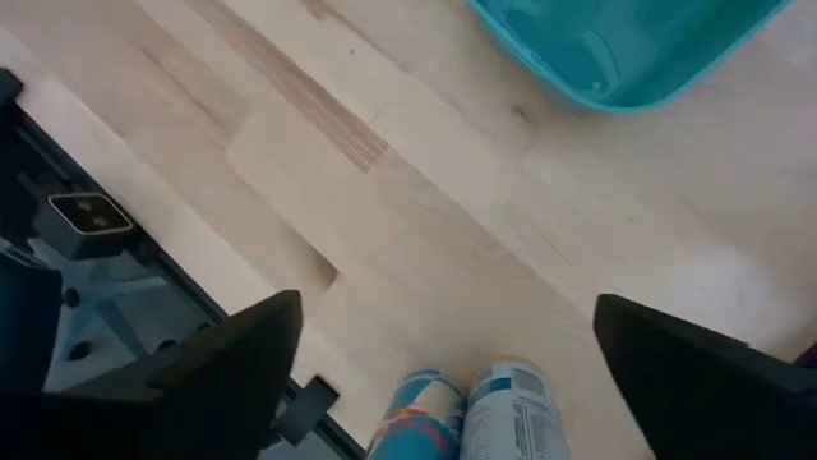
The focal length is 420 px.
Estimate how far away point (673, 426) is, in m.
0.079
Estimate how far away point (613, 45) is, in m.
0.253
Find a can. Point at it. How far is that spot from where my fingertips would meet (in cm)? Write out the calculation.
Where the fingertips would meet: pixel (450, 303), depth ≈ 10.9 cm
Can: pixel (512, 429), depth ≈ 19.5 cm
Ahead = object depth − fingertip depth = 19.5 − 10.9 = 8.6 cm
Right of the fingertips ≈ 3.8 cm
Down from the fingertips ≈ 7.4 cm
Straight-line distance = √(ahead² + right² + down²) = √(8.6² + 3.8² + 7.4²) = 12.0 cm
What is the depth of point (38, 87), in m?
0.352
